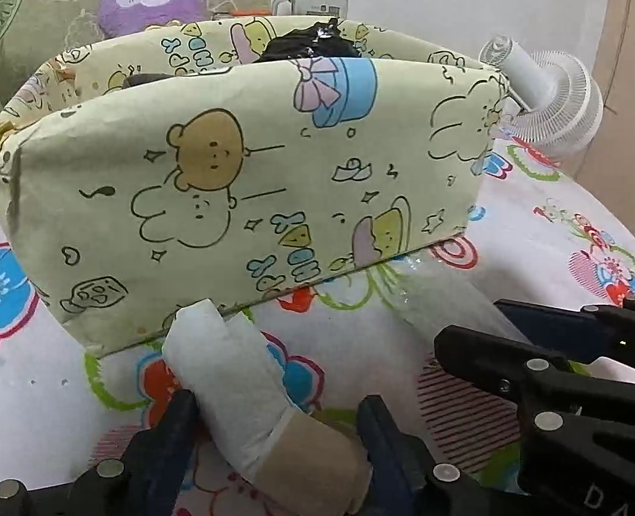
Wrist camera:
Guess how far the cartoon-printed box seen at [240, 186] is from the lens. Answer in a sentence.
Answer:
The camera is 10.3 centimetres from the cartoon-printed box seen at [240, 186].
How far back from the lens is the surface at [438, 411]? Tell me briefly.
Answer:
About 12.5 centimetres.
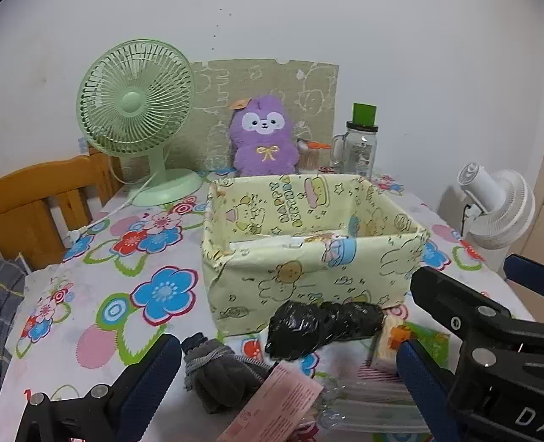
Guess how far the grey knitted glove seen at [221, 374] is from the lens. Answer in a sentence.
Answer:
The camera is 16.0 centimetres from the grey knitted glove seen at [221, 374].
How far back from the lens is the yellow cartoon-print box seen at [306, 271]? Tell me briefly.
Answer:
About 19.2 centimetres.
